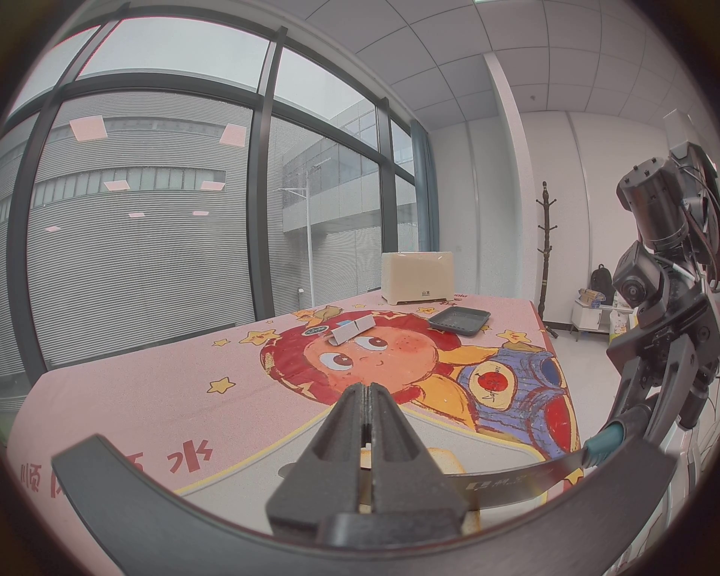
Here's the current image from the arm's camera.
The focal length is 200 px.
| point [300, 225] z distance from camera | 1.301 m |
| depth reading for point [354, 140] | 1.583 m |
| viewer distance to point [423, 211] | 2.433 m |
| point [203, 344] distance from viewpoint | 0.308 m |
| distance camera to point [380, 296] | 0.697 m |
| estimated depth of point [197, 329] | 0.857 m |
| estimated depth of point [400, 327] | 0.396 m |
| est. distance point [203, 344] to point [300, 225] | 1.135 m |
